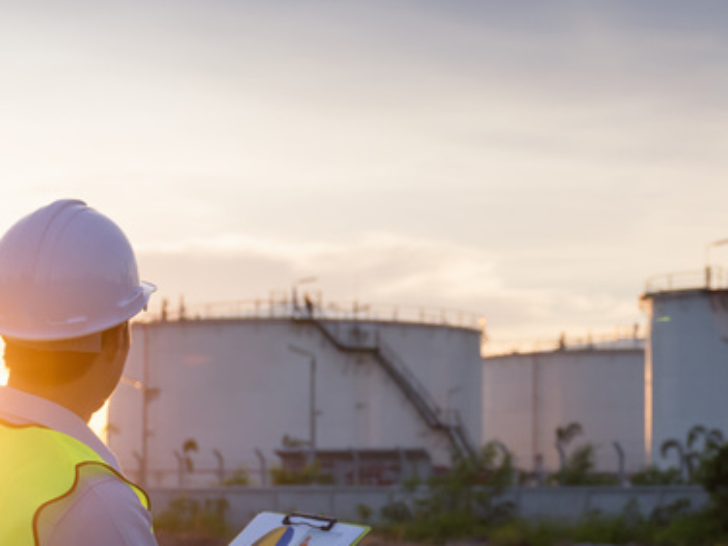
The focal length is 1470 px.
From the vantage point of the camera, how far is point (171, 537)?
105 ft

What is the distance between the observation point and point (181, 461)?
47.5m

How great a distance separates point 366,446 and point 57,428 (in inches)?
1816

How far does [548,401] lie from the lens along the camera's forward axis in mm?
61532

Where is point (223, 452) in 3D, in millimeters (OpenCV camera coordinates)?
(-4506, 5774, 47638)

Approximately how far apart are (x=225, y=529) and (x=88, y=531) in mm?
31339

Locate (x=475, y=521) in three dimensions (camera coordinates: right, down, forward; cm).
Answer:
(228, 511, 2993)

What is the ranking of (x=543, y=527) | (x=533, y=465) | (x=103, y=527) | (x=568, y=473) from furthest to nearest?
(x=533, y=465) → (x=568, y=473) → (x=543, y=527) → (x=103, y=527)

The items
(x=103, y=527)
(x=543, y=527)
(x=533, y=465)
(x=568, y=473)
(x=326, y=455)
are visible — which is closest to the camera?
(x=103, y=527)

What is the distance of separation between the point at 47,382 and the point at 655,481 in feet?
116

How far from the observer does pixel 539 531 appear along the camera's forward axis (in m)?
27.6

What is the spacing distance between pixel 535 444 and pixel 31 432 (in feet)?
196

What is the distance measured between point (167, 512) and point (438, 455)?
17810 millimetres

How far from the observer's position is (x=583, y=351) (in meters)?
61.2

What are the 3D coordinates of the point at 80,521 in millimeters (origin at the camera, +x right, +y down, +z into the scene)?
(-413, 364, 2172)

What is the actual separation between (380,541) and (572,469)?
39.0ft

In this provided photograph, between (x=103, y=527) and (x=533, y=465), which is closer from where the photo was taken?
(x=103, y=527)

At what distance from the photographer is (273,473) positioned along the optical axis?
38692mm

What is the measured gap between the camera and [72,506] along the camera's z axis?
2.18 metres

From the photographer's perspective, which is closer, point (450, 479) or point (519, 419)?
point (450, 479)

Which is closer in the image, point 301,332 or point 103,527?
point 103,527

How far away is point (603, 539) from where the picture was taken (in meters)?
27.2

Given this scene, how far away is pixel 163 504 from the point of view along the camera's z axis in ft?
113
